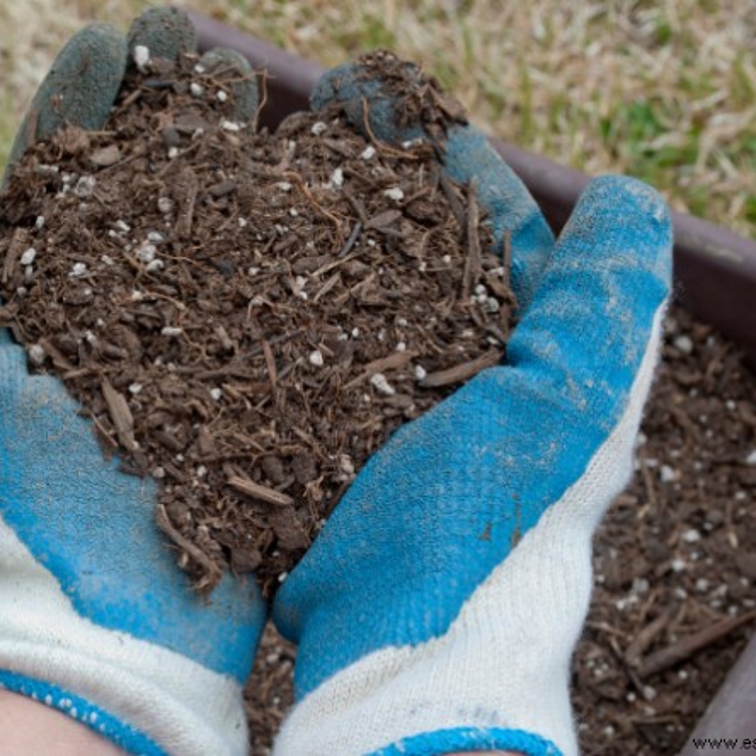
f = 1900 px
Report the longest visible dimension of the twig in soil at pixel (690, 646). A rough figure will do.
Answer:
It comes to about 4 cm.
